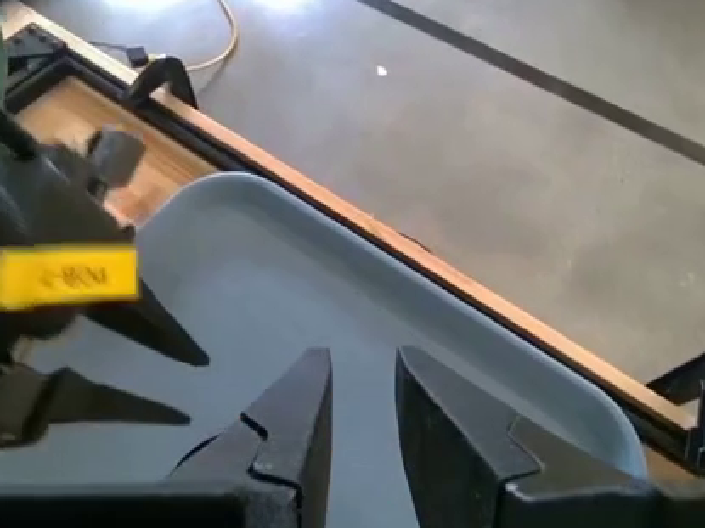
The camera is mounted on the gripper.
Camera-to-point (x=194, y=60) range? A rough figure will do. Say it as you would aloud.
One hundred ninety-one centimetres.
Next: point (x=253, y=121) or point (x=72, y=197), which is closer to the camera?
Point (x=72, y=197).
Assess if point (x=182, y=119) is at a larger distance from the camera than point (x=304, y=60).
No.
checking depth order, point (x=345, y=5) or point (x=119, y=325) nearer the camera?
Point (x=119, y=325).
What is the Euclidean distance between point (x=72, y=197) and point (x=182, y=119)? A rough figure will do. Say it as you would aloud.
Forty-one centimetres.
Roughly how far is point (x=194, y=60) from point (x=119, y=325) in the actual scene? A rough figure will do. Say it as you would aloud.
One hundred eighty-seven centimetres.
